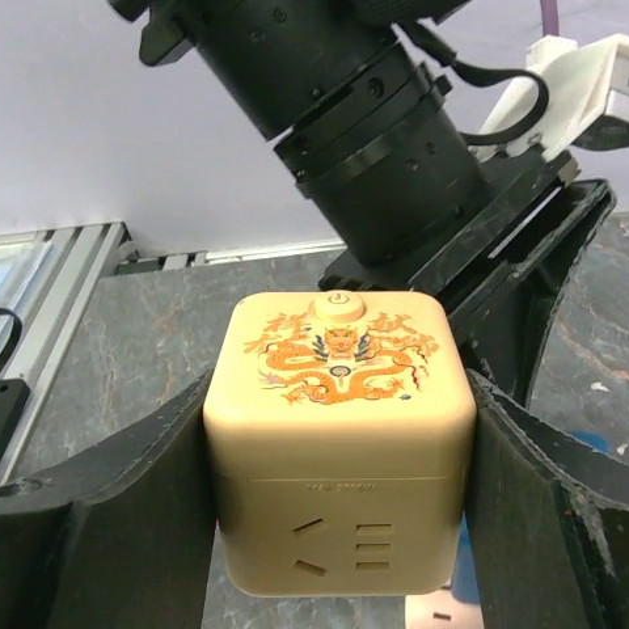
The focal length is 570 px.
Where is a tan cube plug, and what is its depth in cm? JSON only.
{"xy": [340, 439], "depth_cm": 11.0}
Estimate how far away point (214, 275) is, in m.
0.50
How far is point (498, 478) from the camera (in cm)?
10.6
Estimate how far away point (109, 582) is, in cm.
7.5
